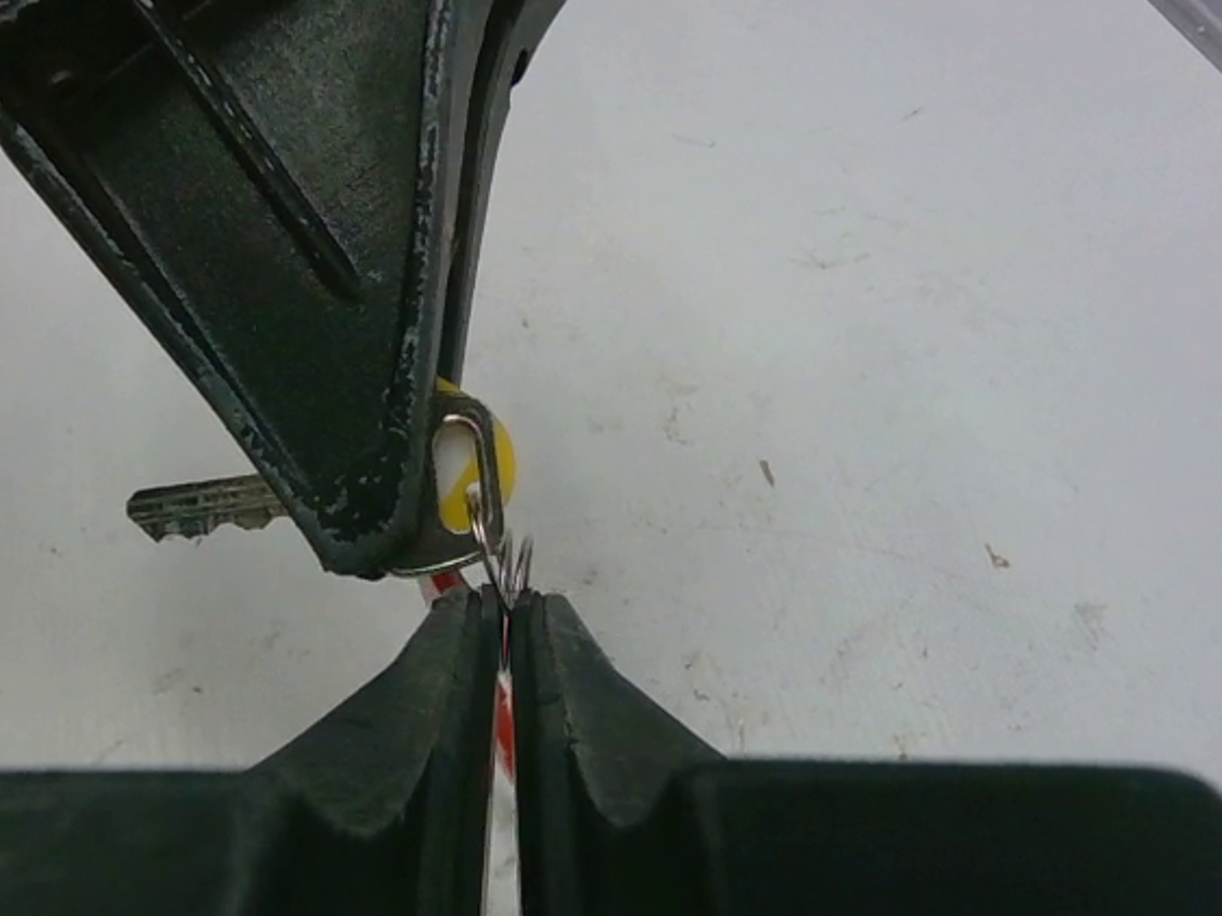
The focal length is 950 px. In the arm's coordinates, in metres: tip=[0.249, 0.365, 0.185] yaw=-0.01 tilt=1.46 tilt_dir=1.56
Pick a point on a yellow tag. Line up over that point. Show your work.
Yellow tag: at (506, 459)
Spot straight below the gripper: (503, 610)
Error right in the image ≈ 0.000 m
Error up in the image ≈ 0.010 m
Image right, in the arm's axes = (cos(yaw), sin(yaw)) = (cos(-0.01), sin(-0.01)) = (1.000, -0.010)
Image up, in the arm's axes = (-sin(yaw), cos(yaw)) = (0.010, 1.000)
Move = error right × image right + error up × image up = 0.000 × (1.000, -0.010) + 0.010 × (0.010, 1.000) = (0.000, 0.010) m
Target = tip + move = (0.249, 0.365) + (0.000, 0.010) = (0.249, 0.375) m
Distance to move = √(0.000² + 0.010²) = 0.010 m
Lined up before the move (within 0.02 m)? 0.010 < 0.02, so yes
